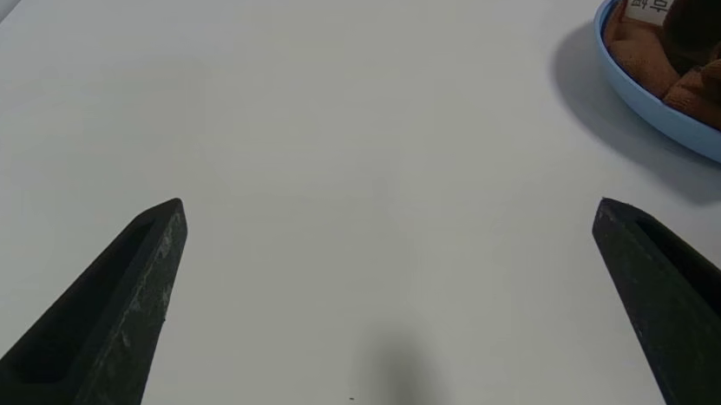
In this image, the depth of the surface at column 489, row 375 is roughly 186 millimeters.
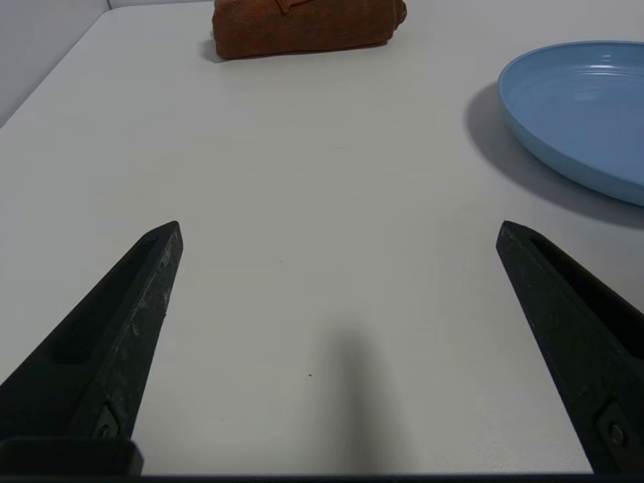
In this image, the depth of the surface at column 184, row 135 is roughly 321 millimeters.
